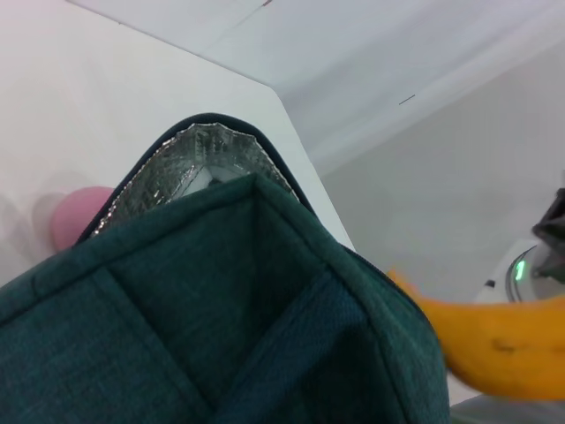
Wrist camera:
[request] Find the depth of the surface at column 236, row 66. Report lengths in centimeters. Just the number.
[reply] 72.6
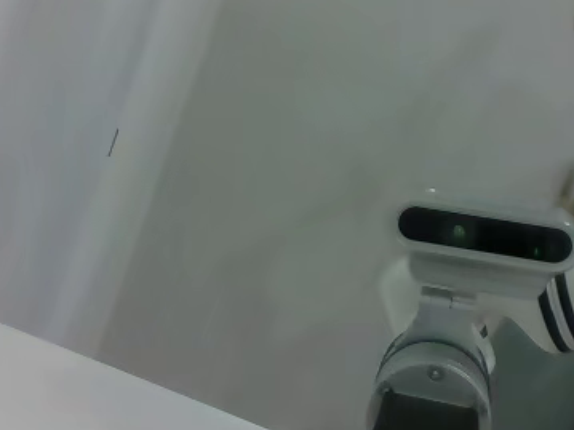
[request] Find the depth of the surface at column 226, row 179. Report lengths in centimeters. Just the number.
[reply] 162.5
